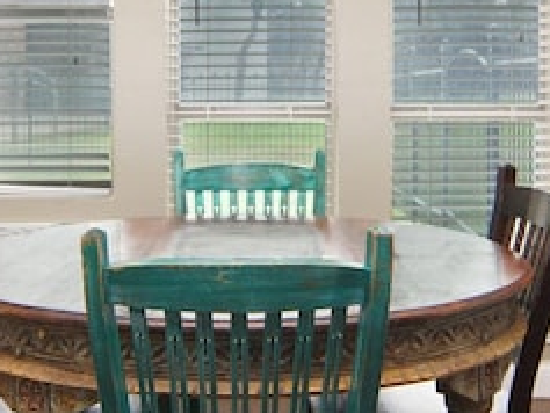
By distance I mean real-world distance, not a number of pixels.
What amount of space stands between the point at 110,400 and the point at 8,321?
0.36 m

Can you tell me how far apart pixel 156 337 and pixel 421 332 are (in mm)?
445

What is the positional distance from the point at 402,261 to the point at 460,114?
6.53 ft

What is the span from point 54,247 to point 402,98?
2033mm

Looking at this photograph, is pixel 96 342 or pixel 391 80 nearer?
pixel 96 342

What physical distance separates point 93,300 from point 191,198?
1.85 meters

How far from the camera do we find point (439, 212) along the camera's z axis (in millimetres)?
4209

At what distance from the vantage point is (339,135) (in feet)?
13.5

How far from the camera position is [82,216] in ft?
13.5

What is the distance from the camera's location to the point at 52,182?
4137 millimetres

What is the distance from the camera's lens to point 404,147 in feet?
13.7

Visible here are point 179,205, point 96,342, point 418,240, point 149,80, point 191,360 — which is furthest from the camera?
point 149,80

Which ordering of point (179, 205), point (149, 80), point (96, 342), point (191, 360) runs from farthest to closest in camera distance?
point (149, 80) → point (179, 205) → point (191, 360) → point (96, 342)

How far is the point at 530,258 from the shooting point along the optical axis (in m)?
2.37

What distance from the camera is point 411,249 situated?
8.01 ft

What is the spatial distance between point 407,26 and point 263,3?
553 mm

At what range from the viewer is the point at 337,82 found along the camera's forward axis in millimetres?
4089

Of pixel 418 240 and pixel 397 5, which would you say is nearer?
pixel 418 240

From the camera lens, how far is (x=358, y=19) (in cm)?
407

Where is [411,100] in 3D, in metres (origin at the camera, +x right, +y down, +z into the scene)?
(0.52, -0.40, 4.17)

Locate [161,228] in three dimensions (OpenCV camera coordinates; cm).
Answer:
(-31, 6, 293)

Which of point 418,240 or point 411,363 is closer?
point 411,363

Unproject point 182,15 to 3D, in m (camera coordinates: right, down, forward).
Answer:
(-0.35, -0.73, 4.11)
